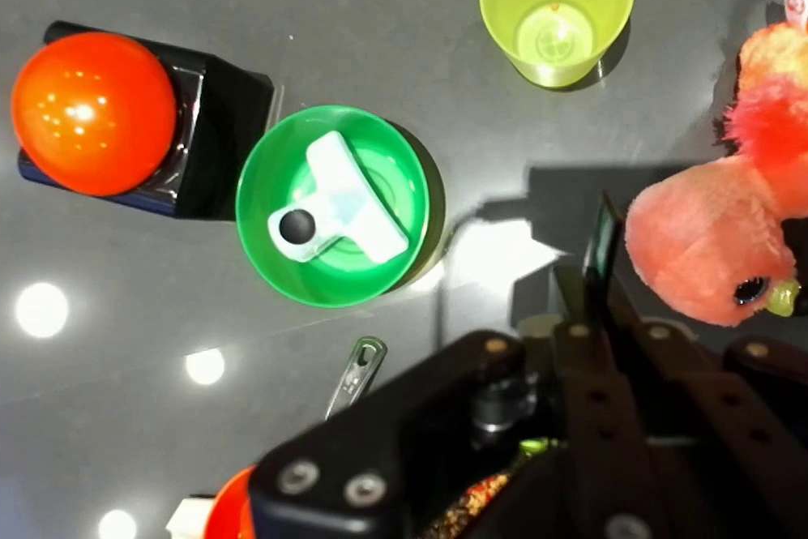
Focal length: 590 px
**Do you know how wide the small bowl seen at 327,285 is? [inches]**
It measures about 5.1 inches.

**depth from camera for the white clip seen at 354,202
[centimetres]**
Around 37.3 centimetres.

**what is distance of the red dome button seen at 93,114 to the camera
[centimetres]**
30.1 centimetres from the camera.

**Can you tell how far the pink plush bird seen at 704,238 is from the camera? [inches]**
Close to 11.9 inches.

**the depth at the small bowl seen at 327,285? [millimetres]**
387 millimetres from the camera.

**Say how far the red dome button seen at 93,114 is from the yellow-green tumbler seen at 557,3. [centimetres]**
Roughly 27.0 centimetres.

